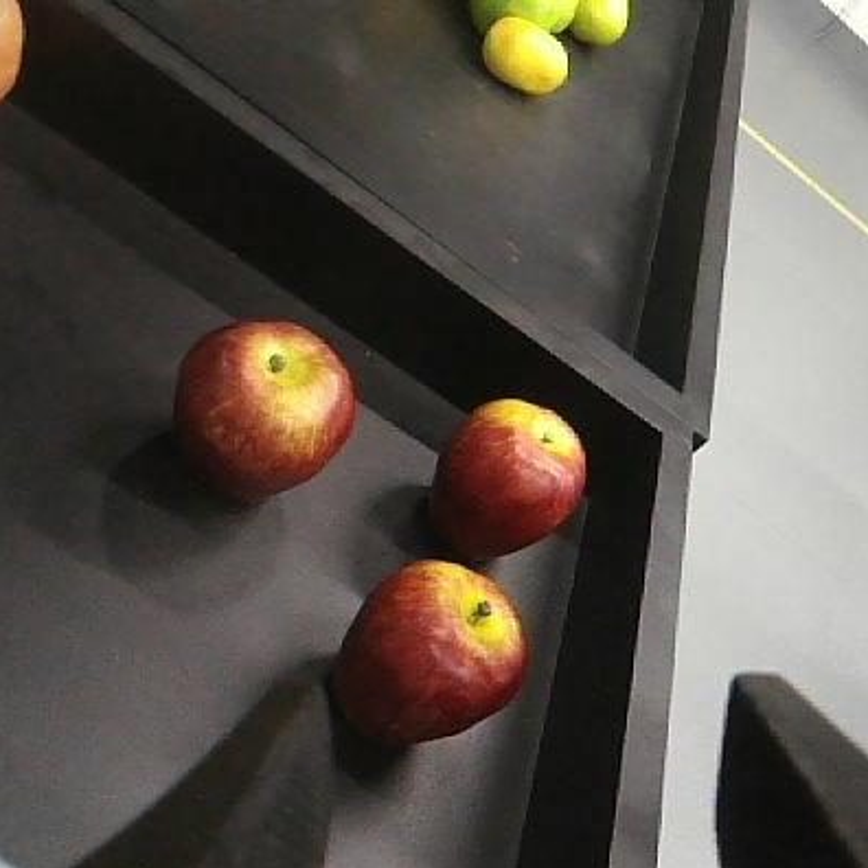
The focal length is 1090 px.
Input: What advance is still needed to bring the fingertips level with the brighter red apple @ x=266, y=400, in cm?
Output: 35.2 cm.
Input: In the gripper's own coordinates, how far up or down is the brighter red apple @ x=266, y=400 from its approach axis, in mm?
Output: 69 mm down.
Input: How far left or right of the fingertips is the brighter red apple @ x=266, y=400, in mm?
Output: 111 mm to the left.
